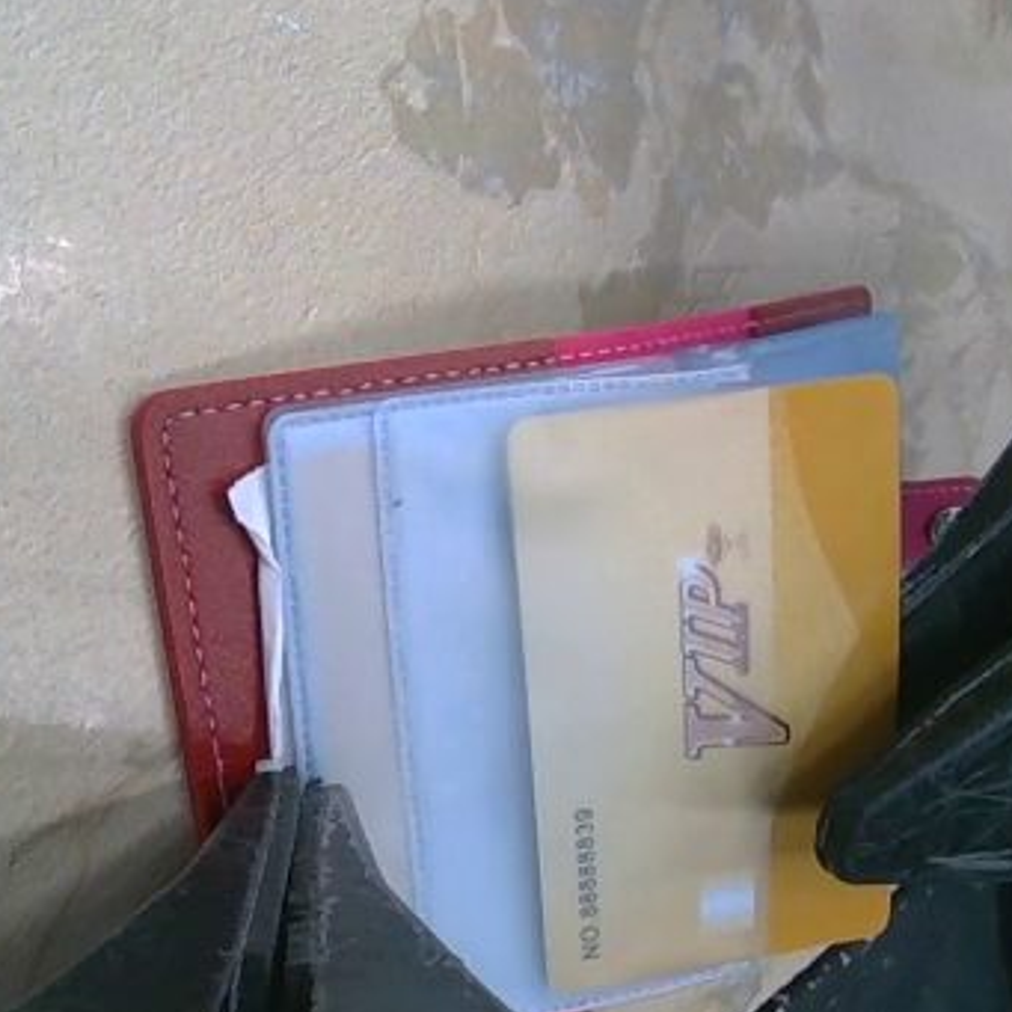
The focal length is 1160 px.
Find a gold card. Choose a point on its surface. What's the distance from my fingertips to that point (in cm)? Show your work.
Where the fingertips would meet: pixel (296, 806), depth ≈ 14.8 cm
Gold card: pixel (707, 544), depth ≈ 15.2 cm
Forward = object depth - fingertip depth = 15.2 - 14.8 = 0.4 cm
Right of the fingertips ≈ 5.4 cm
Down from the fingertips ≈ -3.4 cm
Total distance = √(forward² + right² + down²) = √(0.4² + 5.4² + (-3.4)²) = 6.4 cm
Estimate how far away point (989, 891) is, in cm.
34.4
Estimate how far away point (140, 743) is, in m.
0.139
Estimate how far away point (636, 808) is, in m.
0.160
